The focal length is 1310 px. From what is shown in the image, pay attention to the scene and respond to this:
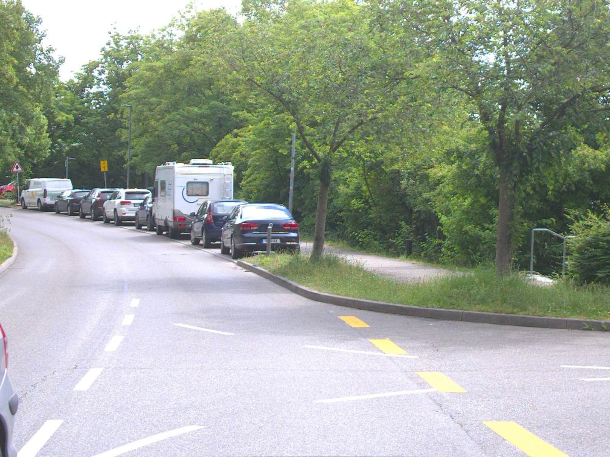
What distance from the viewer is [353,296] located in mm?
20207

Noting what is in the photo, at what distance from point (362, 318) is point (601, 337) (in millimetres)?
3559

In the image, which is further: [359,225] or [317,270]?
[359,225]

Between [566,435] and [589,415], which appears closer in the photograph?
[566,435]

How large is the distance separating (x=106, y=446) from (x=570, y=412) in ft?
12.1

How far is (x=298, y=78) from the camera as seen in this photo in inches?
957

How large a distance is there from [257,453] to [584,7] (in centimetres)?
954

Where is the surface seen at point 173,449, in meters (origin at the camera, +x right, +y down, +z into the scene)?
(-0.83, 1.40, 8.30)

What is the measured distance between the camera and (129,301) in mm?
20434

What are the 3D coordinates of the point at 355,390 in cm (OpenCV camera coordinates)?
(44, 140, 1134)

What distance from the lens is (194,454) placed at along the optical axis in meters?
8.21

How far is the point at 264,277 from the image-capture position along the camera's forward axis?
27294 millimetres

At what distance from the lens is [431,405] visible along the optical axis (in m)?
10.5

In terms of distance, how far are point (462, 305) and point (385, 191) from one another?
22.1 meters

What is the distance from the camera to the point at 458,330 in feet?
55.1

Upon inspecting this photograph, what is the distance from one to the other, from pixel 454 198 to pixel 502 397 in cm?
2236

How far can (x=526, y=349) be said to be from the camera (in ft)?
48.3

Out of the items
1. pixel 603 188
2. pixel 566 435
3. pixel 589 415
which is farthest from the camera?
pixel 603 188

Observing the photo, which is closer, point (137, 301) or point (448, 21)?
point (448, 21)

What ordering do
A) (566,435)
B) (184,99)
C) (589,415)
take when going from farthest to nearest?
(184,99) > (589,415) > (566,435)

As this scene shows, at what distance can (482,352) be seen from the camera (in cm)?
1432

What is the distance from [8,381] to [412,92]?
1524 centimetres

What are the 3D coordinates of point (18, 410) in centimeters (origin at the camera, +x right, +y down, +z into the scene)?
(-130, 82, 592)
